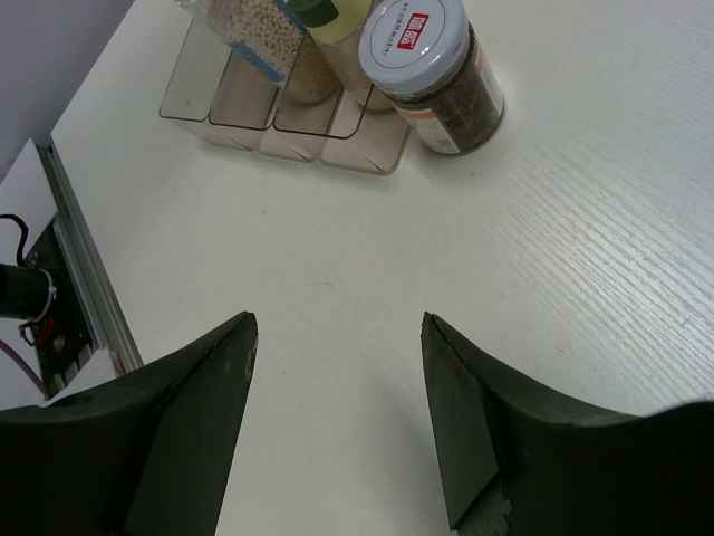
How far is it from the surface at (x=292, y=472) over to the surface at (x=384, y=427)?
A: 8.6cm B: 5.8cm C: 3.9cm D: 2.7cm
A
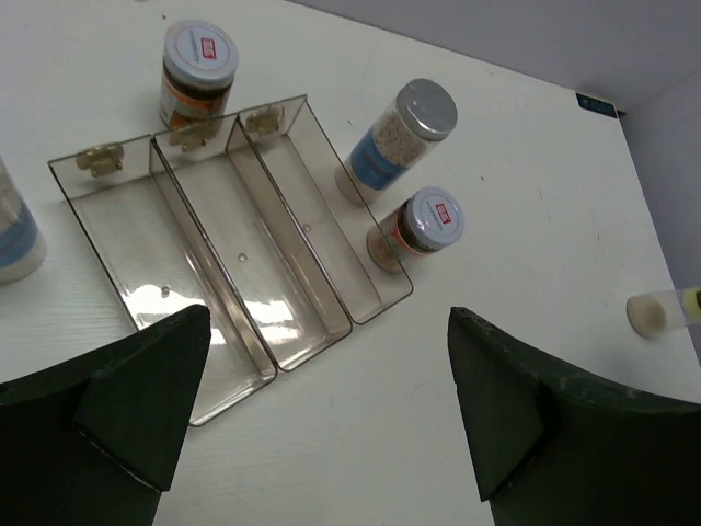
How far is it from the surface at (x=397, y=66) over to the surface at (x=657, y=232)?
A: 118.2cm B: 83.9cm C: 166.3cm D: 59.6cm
D
